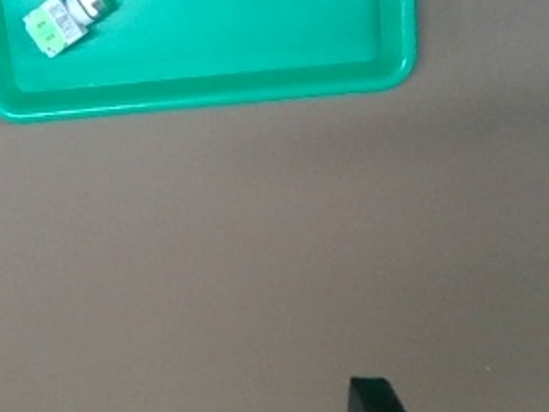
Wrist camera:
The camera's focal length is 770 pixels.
Q: What's the depth of the spot at (448,373) in this frame?
A: The picture puts the spot at (448,373) at a depth of 71.9cm.
Q: Tell me the distance from the camera to the spot at (268,195).
A: The z-distance from the camera to the spot at (268,195) is 64.9cm.
Q: Compute the norm of the vector from the spot at (109,355) to the spot at (448,373).
A: The real-world distance between the spot at (109,355) and the spot at (448,373) is approximately 30.0cm.
Q: What's the camera's distance to the spot at (466,179)?
A: In camera coordinates, the spot at (466,179) has a depth of 66.1cm.
Q: distance from the spot at (266,139) to the spot at (50,308)?
A: The spot at (266,139) and the spot at (50,308) sit about 23.9cm from each other.
Q: Please report the distance between the lens and the spot at (266,139).
A: The depth of the spot at (266,139) is 63.3cm.
